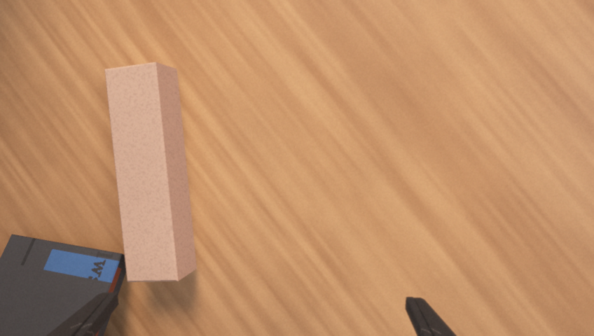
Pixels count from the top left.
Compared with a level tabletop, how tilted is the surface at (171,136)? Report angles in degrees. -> 90
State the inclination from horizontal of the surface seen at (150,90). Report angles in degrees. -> 0
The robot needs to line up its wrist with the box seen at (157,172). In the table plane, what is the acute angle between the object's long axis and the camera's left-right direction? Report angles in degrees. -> 85
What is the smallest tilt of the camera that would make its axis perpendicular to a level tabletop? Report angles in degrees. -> 13
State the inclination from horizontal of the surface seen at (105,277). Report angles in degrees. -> 30
